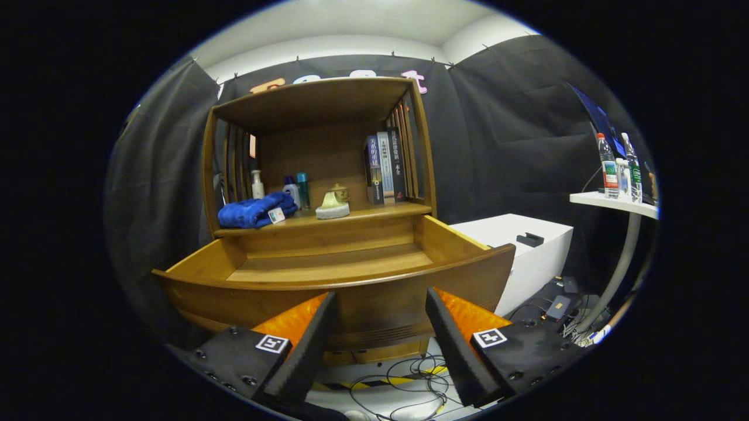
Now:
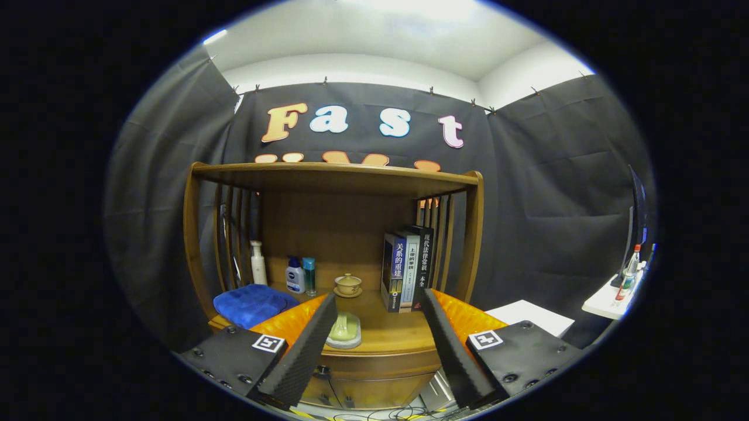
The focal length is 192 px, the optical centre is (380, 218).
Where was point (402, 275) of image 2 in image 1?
[379, 164]
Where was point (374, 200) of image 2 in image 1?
[350, 126]
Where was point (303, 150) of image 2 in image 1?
hidden
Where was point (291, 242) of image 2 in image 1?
[286, 170]
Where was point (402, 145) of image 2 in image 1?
hidden
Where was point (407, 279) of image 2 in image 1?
[384, 168]
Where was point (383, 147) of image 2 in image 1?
hidden
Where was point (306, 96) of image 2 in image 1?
[282, 73]
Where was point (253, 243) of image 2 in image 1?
[253, 171]
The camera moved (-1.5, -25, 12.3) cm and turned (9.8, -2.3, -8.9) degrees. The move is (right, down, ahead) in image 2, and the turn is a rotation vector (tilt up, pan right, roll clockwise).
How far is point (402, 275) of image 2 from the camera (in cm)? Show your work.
Match in image 1: (379, 164)
Lens distortion: too large to triangulate
Estimated depth ≈ 47.0 cm
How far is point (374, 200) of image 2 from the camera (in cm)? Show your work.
Match in image 1: (350, 126)
Lens distortion: too large to triangulate
Estimated depth ≈ 65.0 cm
